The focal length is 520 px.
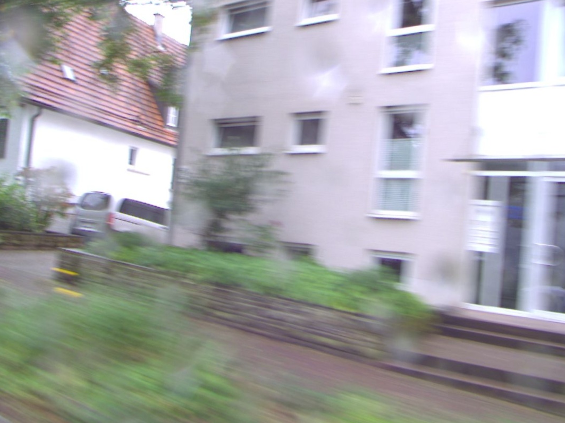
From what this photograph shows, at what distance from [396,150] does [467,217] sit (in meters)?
1.93

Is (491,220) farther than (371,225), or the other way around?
(371,225)

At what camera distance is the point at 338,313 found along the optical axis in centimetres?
655

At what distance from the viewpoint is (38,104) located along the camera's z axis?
1776 centimetres

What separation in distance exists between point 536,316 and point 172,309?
5789 mm

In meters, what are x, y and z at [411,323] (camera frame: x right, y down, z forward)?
(1.72, 1.43, 6.85)

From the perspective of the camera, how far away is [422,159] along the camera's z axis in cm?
958

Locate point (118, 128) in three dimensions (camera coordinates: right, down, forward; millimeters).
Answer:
(-6245, -3035, 20476)

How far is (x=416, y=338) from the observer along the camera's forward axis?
281 inches

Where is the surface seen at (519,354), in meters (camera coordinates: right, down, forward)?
(3.09, 1.80, 6.66)

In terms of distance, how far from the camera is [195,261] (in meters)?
8.28

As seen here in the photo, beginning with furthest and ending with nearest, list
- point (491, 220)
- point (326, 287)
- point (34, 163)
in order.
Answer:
point (34, 163)
point (491, 220)
point (326, 287)

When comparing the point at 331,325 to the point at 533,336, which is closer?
the point at 331,325

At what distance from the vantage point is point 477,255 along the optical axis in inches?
363

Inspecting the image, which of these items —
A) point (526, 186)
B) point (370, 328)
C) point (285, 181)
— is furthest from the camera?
point (526, 186)

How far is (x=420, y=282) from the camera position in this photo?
932cm

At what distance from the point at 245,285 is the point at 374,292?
190 centimetres

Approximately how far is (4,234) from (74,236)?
1986 mm

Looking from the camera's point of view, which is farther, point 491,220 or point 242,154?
point 242,154

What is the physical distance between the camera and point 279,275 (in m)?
7.42

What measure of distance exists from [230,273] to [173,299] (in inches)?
41.8

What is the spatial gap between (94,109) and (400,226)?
14559 millimetres

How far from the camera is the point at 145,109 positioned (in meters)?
23.2
